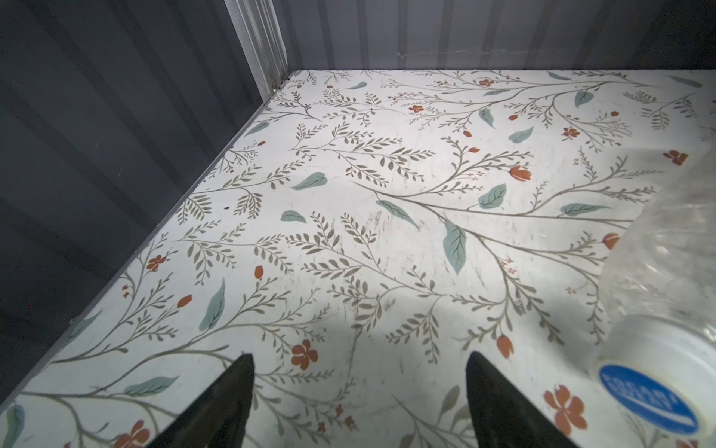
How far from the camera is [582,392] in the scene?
0.380 feet

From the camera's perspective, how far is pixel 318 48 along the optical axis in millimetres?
392

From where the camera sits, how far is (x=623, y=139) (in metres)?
0.21

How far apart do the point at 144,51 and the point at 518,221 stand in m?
0.37

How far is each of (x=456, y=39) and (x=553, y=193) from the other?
0.850 ft

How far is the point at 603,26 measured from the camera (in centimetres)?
29.0

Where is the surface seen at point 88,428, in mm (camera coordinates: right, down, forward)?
(-141, 100, 130)

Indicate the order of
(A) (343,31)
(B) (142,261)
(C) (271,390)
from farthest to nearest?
(A) (343,31) → (B) (142,261) → (C) (271,390)

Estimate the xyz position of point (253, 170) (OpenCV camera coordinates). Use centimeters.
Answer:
(-10.2, -4.8, 24.3)

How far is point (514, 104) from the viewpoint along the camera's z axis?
259 millimetres

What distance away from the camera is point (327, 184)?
0.22 meters

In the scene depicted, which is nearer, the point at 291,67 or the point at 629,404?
the point at 629,404

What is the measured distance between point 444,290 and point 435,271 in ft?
0.04

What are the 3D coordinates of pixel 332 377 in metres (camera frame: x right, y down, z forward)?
(-0.014, 0.075, 0.132)

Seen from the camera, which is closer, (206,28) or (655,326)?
(655,326)

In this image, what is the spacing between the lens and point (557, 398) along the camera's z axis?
0.12 m

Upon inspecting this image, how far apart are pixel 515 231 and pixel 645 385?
9.5 centimetres

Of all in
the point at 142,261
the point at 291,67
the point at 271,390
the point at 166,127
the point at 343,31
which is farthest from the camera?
the point at 291,67

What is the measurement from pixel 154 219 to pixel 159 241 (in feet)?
0.34

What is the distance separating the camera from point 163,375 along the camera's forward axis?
0.14 meters

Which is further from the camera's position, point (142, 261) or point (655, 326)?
point (142, 261)

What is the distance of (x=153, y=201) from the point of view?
276mm

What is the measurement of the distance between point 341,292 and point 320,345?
31 mm
